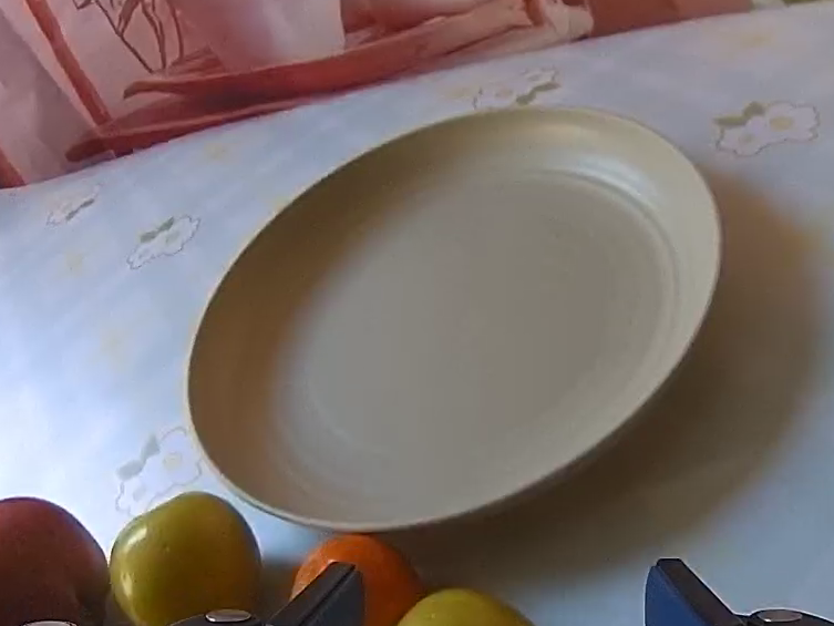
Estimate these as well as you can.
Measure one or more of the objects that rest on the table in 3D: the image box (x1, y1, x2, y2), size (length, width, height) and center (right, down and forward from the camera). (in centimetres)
1. beige plate: [187, 109, 720, 531]; [19.1, 17.6, 2.3]; [0.9, -0.8, 30.1] cm

